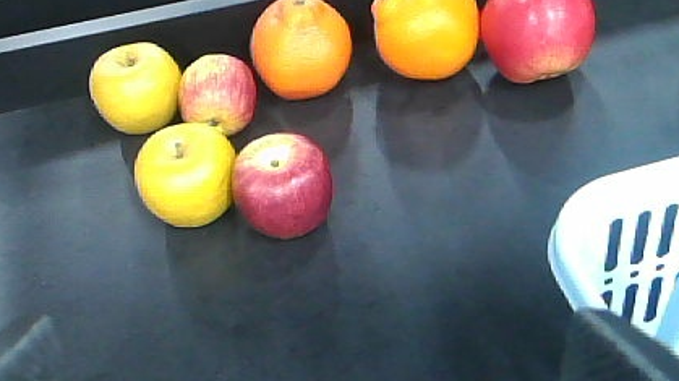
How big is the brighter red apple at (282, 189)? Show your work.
Real span ≈ 8.0 cm
Edges: (282, 133), (282, 239)
Span in the image = 239 − 133 = 106 px
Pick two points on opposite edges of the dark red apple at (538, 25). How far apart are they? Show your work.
Real span ≈ 9.0 cm
Edges: (484, 41), (593, 10)
Span in the image = √((593 − 484)² + (41 − 10)²) = 113 px
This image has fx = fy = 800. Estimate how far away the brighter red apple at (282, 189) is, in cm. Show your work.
Depth = focal length × real span / span in the image = 800 × 8.0 / 106 = 60.4 cm
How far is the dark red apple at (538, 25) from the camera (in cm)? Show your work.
Depth = focal length × real span / span in the image = 800 × 9.0 / 113 = 63.7 cm
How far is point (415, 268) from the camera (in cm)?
58.9
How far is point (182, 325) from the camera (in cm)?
58.0
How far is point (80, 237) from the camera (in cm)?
65.3
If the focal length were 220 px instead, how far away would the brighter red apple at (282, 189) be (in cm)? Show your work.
Depth = focal length × real span / span in the image = 220 × 8.0 / 106 = 16.6 cm
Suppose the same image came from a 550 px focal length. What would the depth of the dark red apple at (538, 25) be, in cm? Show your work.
Depth = focal length × real span / span in the image = 550 × 9.0 / 113 = 43.8 cm
